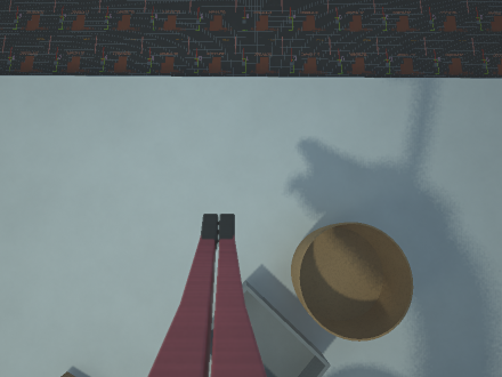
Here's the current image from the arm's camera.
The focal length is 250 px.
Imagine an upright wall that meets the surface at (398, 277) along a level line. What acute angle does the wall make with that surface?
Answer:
2°
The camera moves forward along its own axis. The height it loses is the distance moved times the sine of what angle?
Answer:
79°
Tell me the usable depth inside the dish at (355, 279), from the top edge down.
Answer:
4 cm
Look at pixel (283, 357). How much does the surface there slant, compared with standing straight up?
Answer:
90°
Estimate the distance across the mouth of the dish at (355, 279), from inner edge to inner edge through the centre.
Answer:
9 cm
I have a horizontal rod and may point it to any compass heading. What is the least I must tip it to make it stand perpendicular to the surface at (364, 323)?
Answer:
4°
